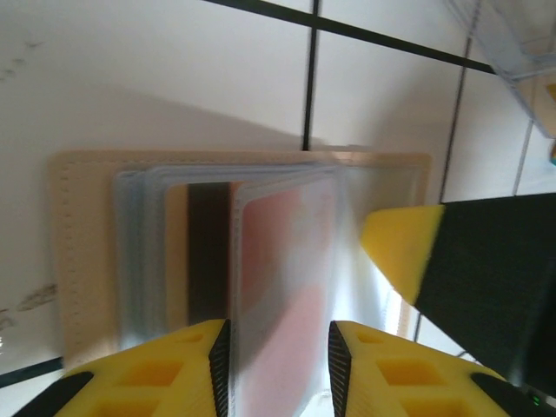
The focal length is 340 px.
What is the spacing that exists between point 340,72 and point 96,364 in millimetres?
116

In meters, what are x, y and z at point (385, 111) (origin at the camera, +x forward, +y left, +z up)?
(0.145, -0.046, 0.042)

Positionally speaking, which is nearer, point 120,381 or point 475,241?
point 120,381

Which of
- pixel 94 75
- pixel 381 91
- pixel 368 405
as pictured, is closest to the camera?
pixel 368 405

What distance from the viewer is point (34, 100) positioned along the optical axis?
77 millimetres

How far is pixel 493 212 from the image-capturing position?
0.331 feet

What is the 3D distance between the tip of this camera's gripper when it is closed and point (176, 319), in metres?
0.03

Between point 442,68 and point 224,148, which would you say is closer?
point 224,148

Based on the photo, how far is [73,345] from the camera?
3.60 inches

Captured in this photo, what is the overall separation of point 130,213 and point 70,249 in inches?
0.67

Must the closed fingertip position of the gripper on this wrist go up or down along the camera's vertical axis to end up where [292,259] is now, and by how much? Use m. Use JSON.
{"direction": "up", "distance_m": 0.018}

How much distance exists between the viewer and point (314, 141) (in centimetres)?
12.6

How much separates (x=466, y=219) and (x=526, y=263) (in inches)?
0.76

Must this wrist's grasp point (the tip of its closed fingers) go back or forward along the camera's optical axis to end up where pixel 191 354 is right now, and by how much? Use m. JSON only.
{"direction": "back", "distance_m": 0.024}

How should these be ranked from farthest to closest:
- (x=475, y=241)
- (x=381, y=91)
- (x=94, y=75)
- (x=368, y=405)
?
(x=381, y=91)
(x=475, y=241)
(x=94, y=75)
(x=368, y=405)

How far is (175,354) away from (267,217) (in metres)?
0.05

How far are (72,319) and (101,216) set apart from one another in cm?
2.8

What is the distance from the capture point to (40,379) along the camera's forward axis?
0.09 meters

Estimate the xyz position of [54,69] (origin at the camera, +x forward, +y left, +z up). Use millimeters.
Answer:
(77, 51, 32)

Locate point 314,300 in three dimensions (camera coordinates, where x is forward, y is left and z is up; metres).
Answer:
(0.130, -0.014, -0.034)

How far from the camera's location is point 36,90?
0.250 feet

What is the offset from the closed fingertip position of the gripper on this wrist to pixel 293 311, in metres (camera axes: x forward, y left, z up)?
(0.028, -0.005, -0.002)

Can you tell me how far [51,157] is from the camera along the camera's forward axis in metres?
0.08

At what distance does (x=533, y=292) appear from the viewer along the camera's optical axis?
0.310 ft

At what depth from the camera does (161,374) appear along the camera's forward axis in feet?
0.23

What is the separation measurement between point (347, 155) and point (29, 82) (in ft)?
0.34

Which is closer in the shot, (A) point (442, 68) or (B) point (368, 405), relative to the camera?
(B) point (368, 405)
